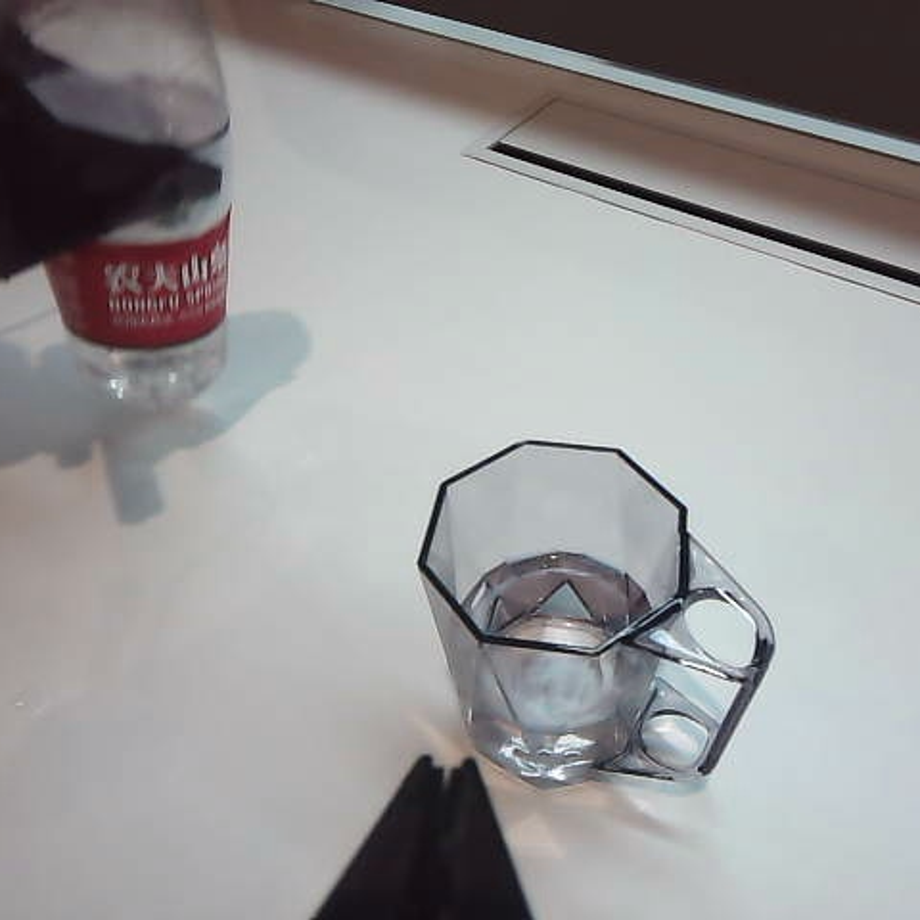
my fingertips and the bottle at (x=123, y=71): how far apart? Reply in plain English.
The bottle at (x=123, y=71) is 11.1 in away.
